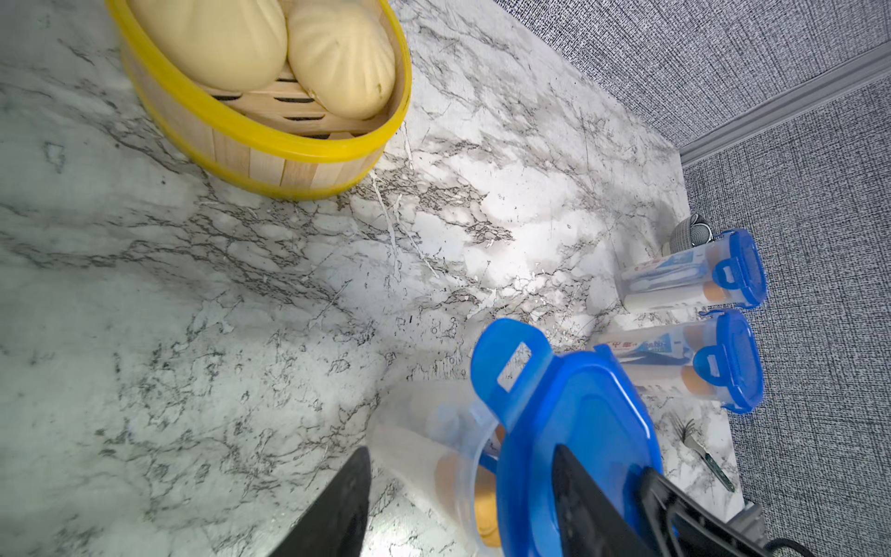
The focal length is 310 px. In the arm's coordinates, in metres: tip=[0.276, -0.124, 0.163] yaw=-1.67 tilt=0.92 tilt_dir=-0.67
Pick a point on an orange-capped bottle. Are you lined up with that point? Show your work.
Orange-capped bottle: at (674, 299)
Going straight down, the gripper lands at: (330, 411)
Offset right in the image ≈ 0.392 m
Offset up in the image ≈ 0.108 m
Image right, in the arm's axes = (cos(yaw), sin(yaw)) = (cos(-1.67), sin(-1.67)) = (-0.099, -0.995)
Image up, in the arm's axes = (-sin(yaw), cos(yaw)) = (0.995, -0.099)
Move = offset right × image right + offset up × image up = 0.392 × (-0.099, -0.995) + 0.108 × (0.995, -0.099) = (0.069, -0.401) m
Goal = tip + move = (0.276, -0.124) + (0.069, -0.401) = (0.345, -0.525) m
Length of the move = √(0.069² + (-0.401)²) = 0.407 m
Lined up (within 0.02 m)? 0.407 ≥ 0.02, so no
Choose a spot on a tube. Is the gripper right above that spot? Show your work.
Tube: at (665, 272)
Going straight down, the gripper lands at: (330, 411)
Offset right in the image ≈ 0.387 m
Offset up in the image ≈ 0.141 m
Image right, in the arm's axes = (cos(yaw), sin(yaw)) = (cos(-1.67), sin(-1.67)) = (-0.099, -0.995)
Image up, in the arm's axes = (-sin(yaw), cos(yaw)) = (0.995, -0.099)
Move = offset right × image right + offset up × image up = 0.387 × (-0.099, -0.995) + 0.141 × (0.995, -0.099) = (0.102, -0.399) m
Goal = tip + move = (0.276, -0.124) + (0.102, -0.399) = (0.378, -0.523) m
Length of the move = √(0.102² + (-0.399)²) = 0.412 m
Lined up (within 0.02 m)? 0.412 ≥ 0.02, so no
